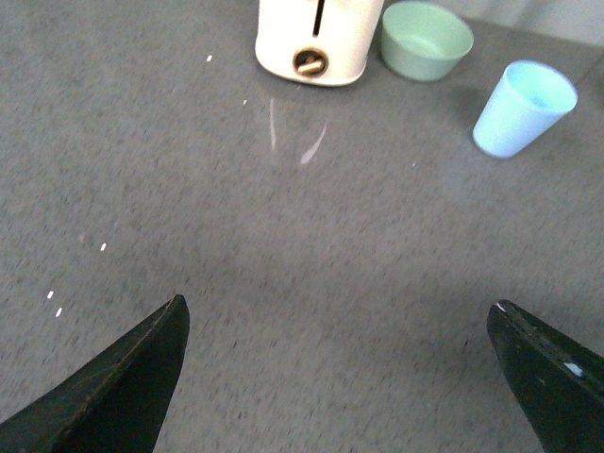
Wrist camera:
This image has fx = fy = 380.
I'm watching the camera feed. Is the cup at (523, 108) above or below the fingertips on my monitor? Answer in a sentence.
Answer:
The cup at (523, 108) appears above the fingertips in the picture.
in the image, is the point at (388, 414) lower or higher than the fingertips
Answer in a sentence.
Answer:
In the image, the point at (388, 414) appears lower than the fingertips.
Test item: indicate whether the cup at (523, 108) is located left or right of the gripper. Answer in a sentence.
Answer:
The side of the gripper that the cup at (523, 108) is on is the right.
